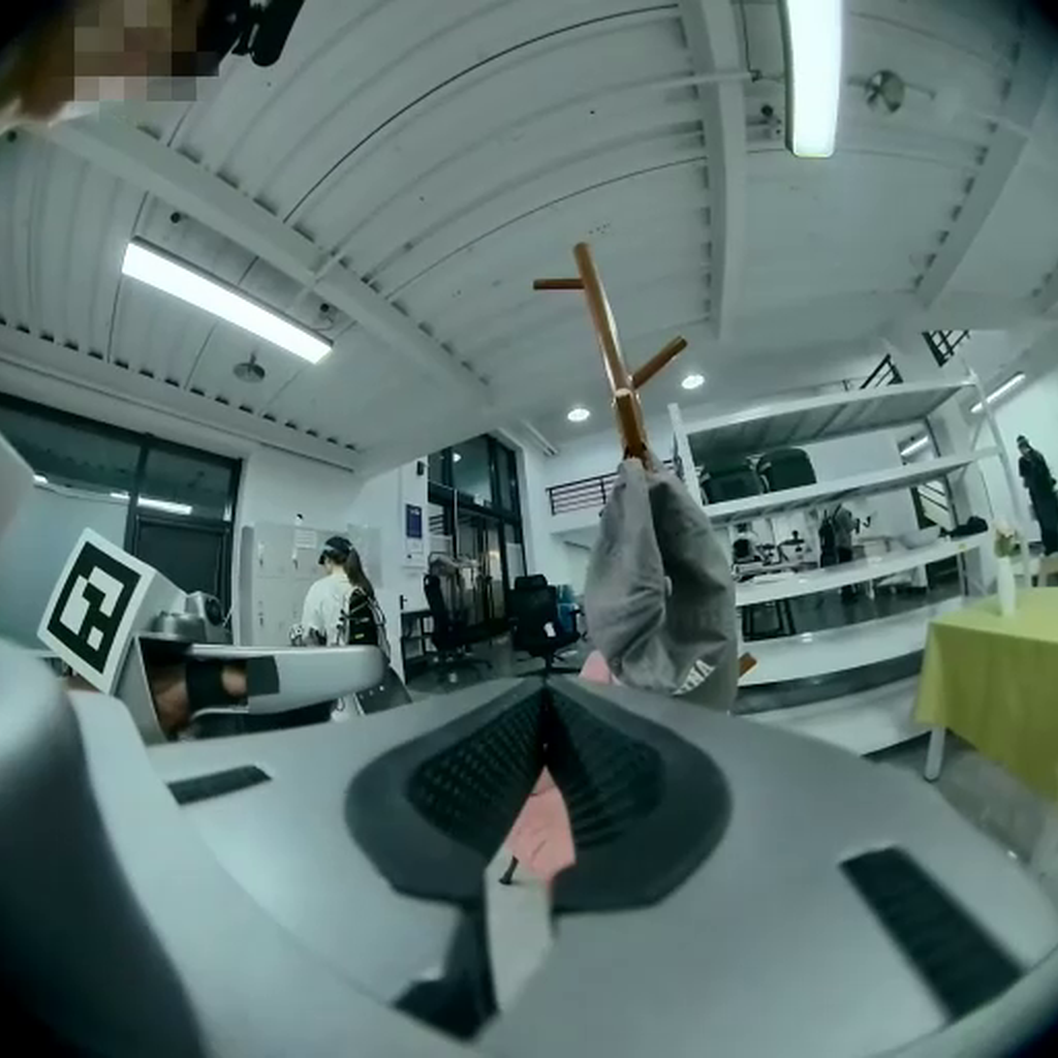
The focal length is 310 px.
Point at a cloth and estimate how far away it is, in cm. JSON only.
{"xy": [658, 575], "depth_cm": 22.5}
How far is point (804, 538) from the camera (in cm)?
459.5
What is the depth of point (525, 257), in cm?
130.3
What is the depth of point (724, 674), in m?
0.224
